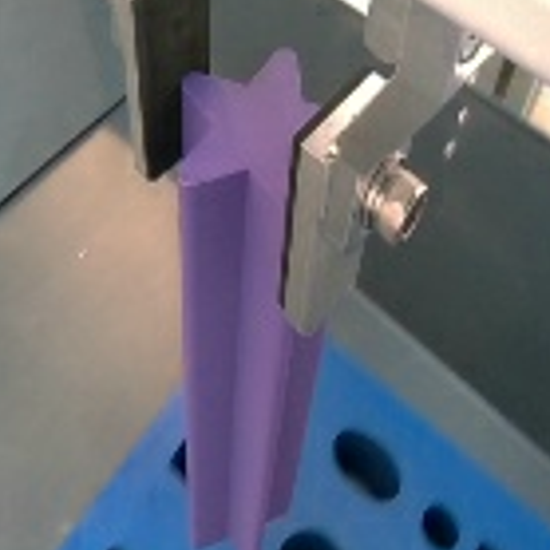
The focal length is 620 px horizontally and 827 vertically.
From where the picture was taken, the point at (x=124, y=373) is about 46.1 centimeters away.
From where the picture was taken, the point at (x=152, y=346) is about 47.4 centimeters away.
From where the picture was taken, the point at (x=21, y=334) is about 46.8 centimeters away.
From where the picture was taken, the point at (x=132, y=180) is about 55.4 centimeters away.
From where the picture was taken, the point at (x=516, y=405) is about 46.3 centimeters away.
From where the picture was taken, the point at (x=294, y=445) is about 20.9 centimeters away.
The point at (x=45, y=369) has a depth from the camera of 45.5 centimeters.
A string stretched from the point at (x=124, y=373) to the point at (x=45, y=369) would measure 6.1 centimeters.
